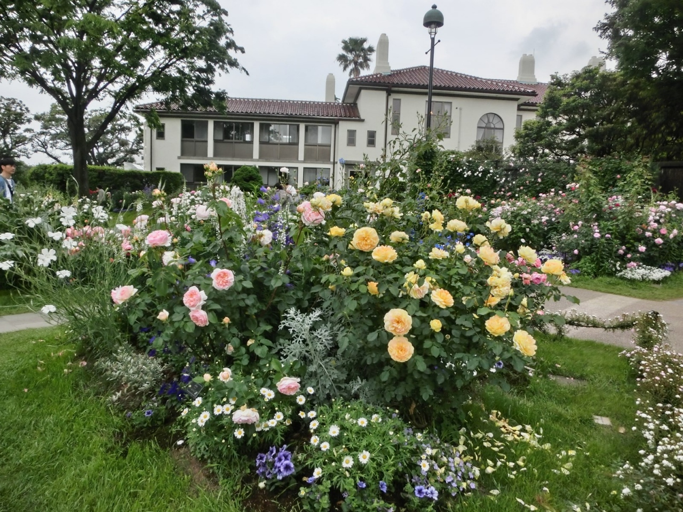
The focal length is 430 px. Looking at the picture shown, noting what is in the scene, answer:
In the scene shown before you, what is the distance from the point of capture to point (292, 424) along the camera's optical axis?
2113 millimetres

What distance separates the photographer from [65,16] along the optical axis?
1222cm

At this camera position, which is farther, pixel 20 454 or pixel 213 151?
pixel 213 151

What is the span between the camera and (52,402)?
2.48 metres

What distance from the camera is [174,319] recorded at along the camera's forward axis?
6.57 feet

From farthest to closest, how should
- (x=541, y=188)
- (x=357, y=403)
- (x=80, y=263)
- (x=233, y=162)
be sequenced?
(x=233, y=162) → (x=541, y=188) → (x=80, y=263) → (x=357, y=403)

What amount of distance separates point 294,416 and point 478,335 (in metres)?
0.95

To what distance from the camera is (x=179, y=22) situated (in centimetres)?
1388

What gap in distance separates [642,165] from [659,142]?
450cm

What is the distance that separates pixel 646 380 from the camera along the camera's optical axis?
2.73 m

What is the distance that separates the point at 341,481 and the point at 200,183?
1.79 m

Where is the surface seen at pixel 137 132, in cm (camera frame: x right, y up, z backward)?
(-1524, 929, -3250)

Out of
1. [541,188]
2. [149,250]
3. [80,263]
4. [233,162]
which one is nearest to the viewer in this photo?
[149,250]

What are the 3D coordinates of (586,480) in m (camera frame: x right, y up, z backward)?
(1.11, -1.02, -1.97)

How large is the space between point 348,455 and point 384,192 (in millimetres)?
1987

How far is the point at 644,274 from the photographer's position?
673 cm

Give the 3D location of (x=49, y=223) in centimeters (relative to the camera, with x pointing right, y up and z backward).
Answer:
(-262, 29, -390)

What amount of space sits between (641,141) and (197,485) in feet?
50.3

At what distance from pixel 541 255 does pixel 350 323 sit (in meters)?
6.68

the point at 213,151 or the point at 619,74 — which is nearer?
the point at 619,74

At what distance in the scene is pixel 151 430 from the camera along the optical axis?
2.30 metres

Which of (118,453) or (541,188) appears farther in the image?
(541,188)

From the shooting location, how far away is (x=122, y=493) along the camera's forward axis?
5.99 feet
